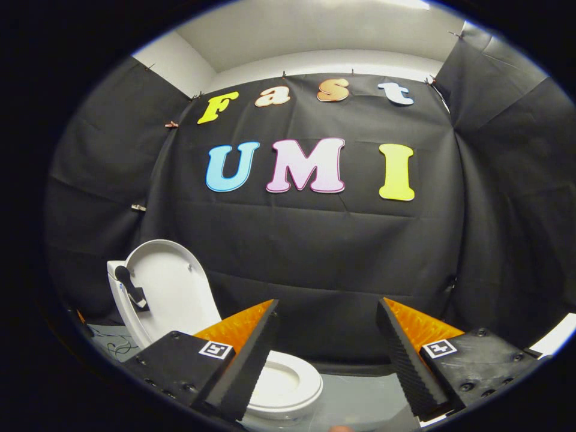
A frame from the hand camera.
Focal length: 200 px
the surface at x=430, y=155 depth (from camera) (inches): 27.6
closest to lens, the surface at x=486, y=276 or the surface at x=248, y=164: surface at x=486, y=276
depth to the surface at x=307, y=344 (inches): 27.9
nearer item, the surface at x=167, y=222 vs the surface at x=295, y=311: surface at x=295, y=311
